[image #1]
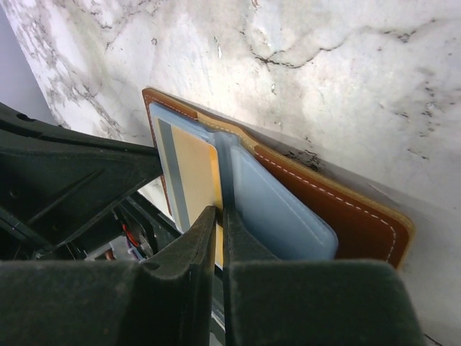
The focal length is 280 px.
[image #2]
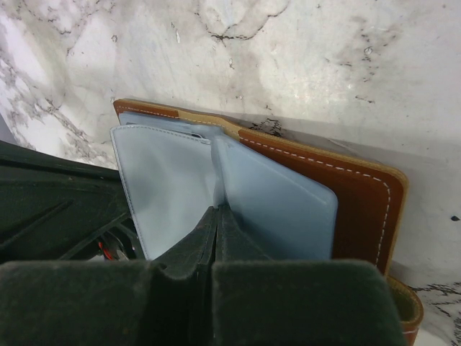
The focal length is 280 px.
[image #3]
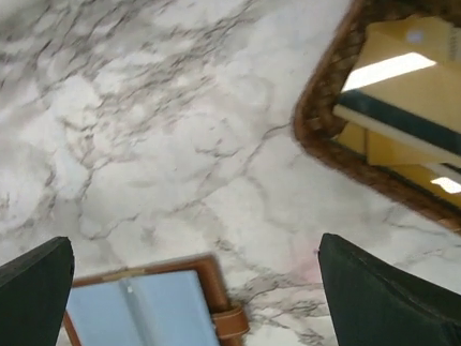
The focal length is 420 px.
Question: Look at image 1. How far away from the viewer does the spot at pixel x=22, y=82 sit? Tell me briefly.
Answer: The spot at pixel x=22, y=82 sits 498 millimetres from the camera.

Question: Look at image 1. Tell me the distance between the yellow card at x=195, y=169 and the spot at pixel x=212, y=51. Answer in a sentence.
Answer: The spot at pixel x=212, y=51 lies at a distance from the yellow card at x=195, y=169 of about 58 millimetres.

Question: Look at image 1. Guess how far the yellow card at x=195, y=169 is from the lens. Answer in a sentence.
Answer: From the lens, the yellow card at x=195, y=169 is about 146 millimetres away.

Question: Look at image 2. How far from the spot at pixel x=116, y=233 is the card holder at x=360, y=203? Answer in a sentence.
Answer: The segment joining the card holder at x=360, y=203 and the spot at pixel x=116, y=233 has a length of 287 millimetres.

